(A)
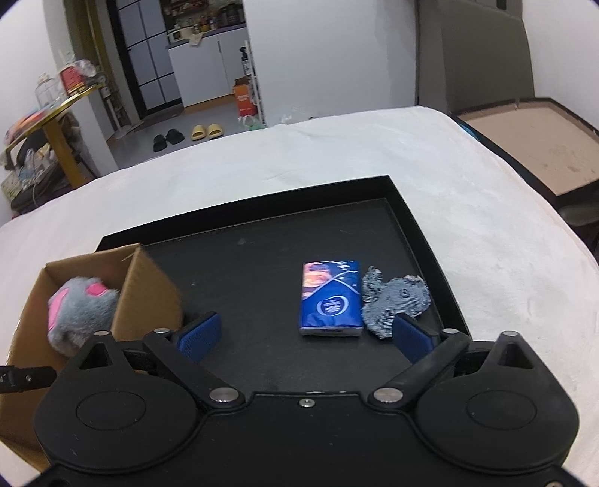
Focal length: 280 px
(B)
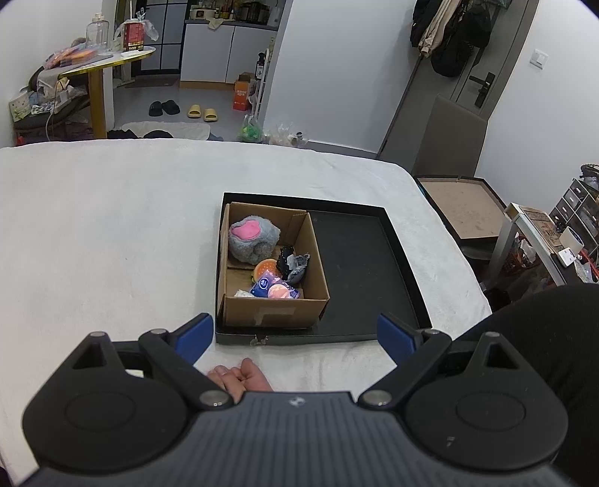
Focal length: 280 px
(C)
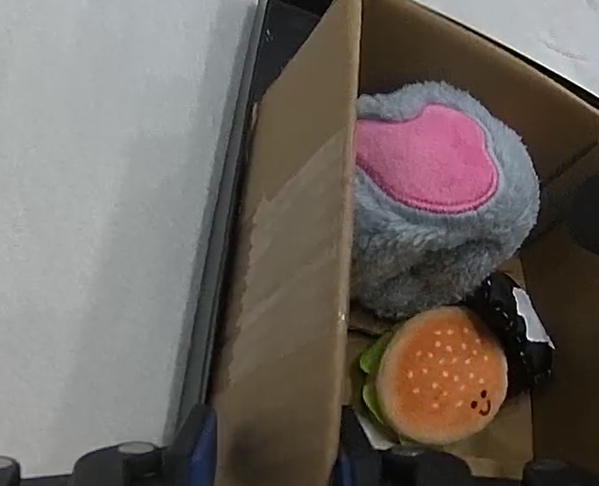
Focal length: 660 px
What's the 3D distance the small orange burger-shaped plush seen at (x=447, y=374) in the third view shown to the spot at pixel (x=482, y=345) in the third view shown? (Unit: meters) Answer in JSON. {"estimate_m": 0.019}
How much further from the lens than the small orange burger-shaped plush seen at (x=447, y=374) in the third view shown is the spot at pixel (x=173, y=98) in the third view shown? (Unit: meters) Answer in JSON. {"estimate_m": 0.059}
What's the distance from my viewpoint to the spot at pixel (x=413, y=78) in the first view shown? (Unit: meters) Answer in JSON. {"estimate_m": 1.322}
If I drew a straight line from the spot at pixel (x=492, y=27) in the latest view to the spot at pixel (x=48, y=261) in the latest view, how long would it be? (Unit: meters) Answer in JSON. {"estimate_m": 0.365}
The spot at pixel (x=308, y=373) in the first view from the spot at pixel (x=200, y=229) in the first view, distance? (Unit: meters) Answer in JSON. {"estimate_m": 0.226}
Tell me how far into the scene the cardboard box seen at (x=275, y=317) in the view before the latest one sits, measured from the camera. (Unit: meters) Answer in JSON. {"estimate_m": 0.403}
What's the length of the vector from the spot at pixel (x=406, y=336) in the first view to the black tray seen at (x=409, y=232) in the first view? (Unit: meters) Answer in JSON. {"estimate_m": 0.194}
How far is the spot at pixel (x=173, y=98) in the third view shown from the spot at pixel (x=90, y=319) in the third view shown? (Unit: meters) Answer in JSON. {"estimate_m": 0.112}
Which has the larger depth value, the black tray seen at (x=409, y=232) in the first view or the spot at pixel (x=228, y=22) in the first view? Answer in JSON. {"estimate": "spot at pixel (x=228, y=22) in the first view"}
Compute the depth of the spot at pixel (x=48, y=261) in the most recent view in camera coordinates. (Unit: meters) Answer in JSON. {"estimate_m": 0.219}
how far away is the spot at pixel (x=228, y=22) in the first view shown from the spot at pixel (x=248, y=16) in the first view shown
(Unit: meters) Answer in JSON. {"estimate_m": 1.436}
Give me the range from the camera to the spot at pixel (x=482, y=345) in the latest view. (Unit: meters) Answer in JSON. {"estimate_m": 0.230}
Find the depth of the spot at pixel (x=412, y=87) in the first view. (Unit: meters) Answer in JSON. {"estimate_m": 1.368}
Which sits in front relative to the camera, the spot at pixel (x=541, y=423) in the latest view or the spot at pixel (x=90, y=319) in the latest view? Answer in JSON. {"estimate": "spot at pixel (x=90, y=319) in the latest view"}
